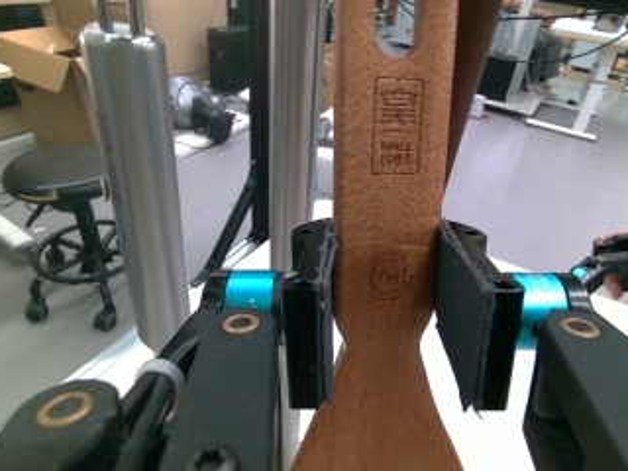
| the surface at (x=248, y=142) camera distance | 2.47 m. |
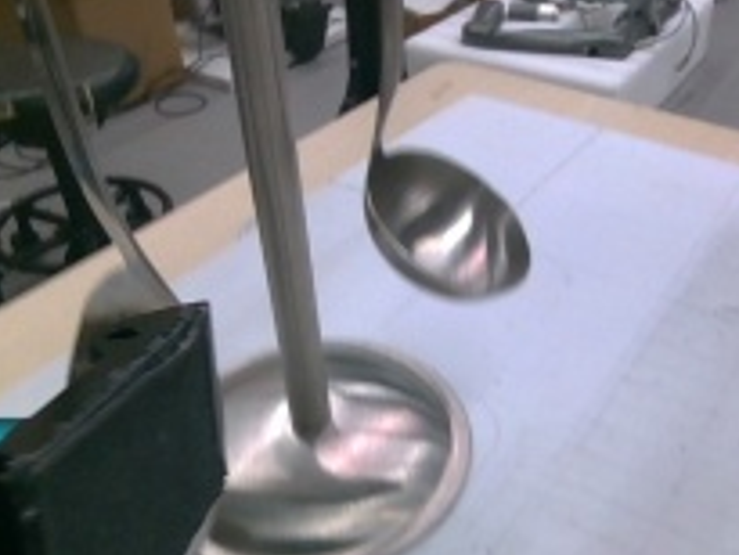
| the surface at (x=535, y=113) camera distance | 0.66 m. |
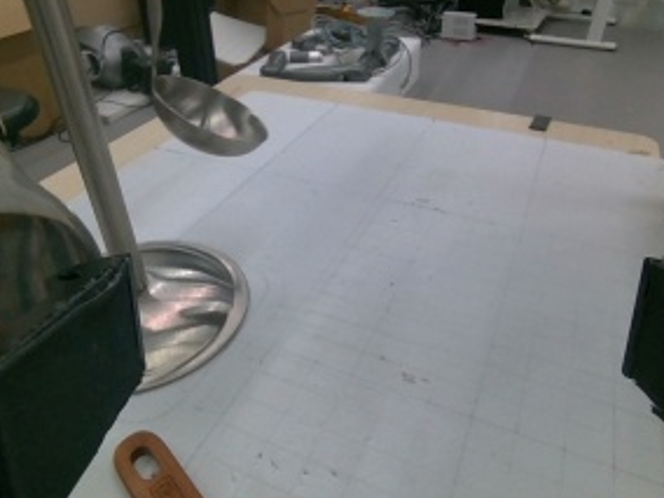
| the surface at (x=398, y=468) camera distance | 0.25 m. |
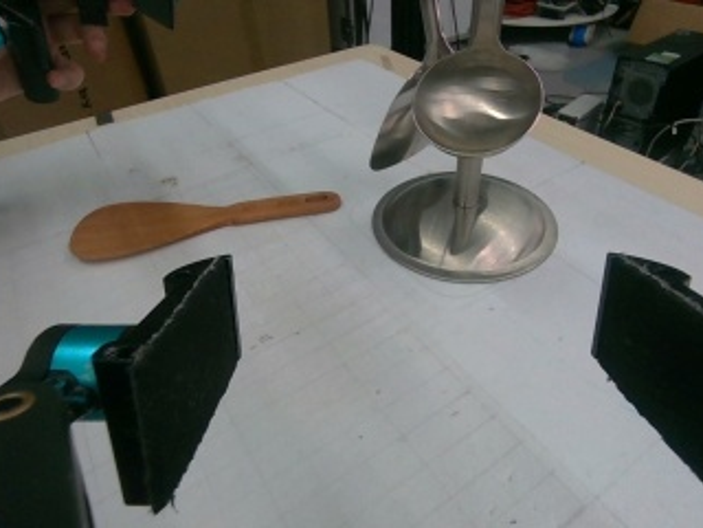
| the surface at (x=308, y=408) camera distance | 0.27 m. |
